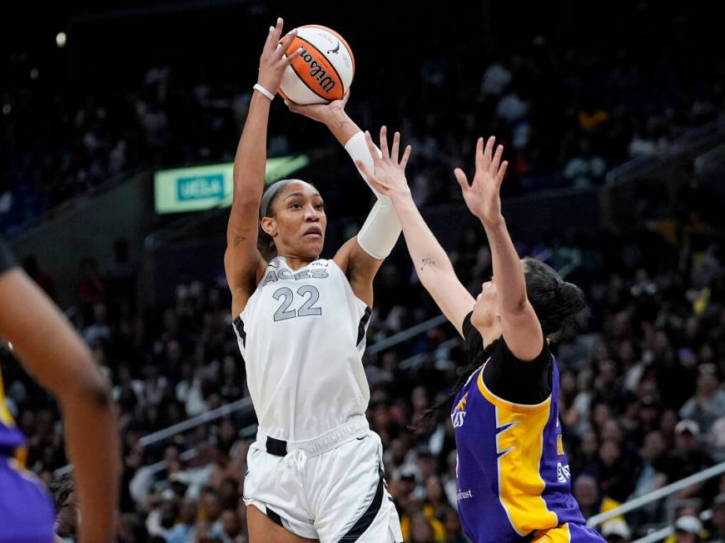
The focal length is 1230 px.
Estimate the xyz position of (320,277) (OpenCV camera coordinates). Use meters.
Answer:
(-0.19, 0.03, 5.56)

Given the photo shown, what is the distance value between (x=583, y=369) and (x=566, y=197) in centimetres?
520

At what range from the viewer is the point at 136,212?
21.7 metres

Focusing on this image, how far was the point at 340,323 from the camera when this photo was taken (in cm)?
544

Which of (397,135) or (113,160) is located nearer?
(397,135)

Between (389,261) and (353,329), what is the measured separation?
1134 cm

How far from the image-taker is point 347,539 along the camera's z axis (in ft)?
16.9

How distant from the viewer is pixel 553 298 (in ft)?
15.8

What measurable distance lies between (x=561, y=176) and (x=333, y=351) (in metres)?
13.2

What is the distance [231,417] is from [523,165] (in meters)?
5.97

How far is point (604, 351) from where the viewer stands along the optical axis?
12.6 m

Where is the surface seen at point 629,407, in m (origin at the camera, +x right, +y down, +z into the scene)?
(2.48, 1.27, 11.44)

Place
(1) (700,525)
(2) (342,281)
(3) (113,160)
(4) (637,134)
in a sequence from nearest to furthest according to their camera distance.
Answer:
(2) (342,281) → (1) (700,525) → (4) (637,134) → (3) (113,160)

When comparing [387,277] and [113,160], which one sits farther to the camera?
[113,160]

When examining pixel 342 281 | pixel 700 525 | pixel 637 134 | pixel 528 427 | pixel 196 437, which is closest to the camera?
pixel 528 427

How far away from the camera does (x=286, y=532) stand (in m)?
5.28

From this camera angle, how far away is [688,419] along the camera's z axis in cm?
1128

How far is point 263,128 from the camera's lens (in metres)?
5.48

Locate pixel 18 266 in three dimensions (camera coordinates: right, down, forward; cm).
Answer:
(-65, -1, 233)

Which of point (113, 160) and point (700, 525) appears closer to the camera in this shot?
point (700, 525)

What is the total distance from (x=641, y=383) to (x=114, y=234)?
40.7 ft

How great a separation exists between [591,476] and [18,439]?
8.86 meters

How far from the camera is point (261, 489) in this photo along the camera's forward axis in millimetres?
5320
